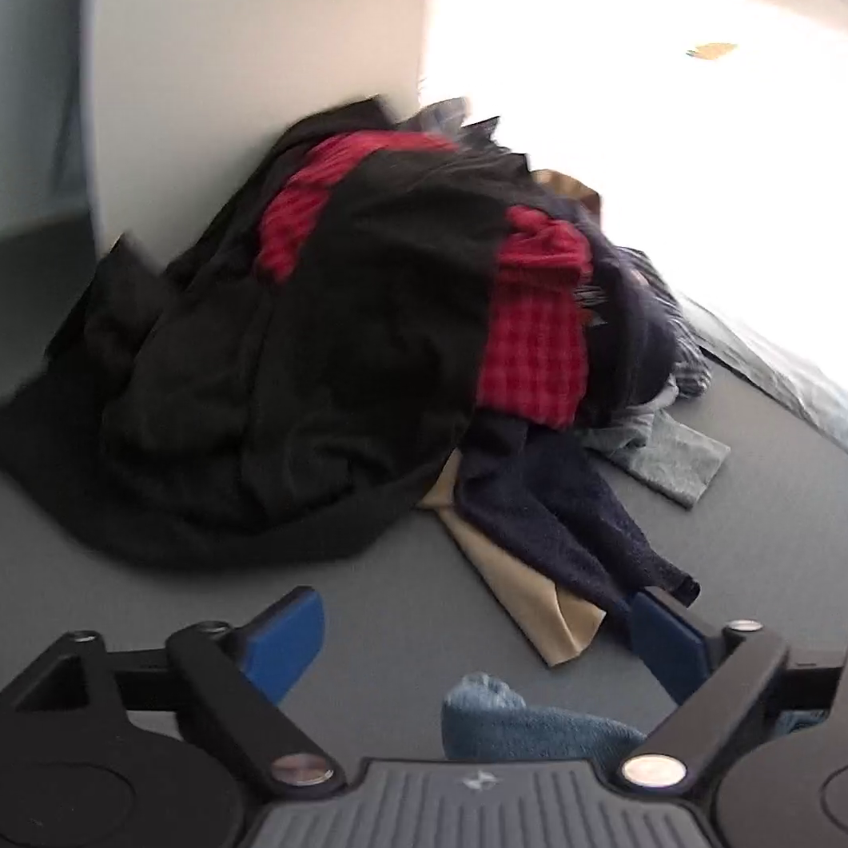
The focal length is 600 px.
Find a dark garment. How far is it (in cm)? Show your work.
Position in the image: (528, 486)
Edges: (462, 442), (697, 595)
Size in the image = sqrt((697 - 462)^2 + (595 - 442)^2) = 280 px
Real size ≈ 17.7 cm
Depth = focal length * real size / size in the image = 600 * 17.7 / 280 = 37.9 cm
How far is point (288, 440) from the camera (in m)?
0.348
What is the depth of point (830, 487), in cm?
48.5
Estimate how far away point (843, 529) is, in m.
0.442
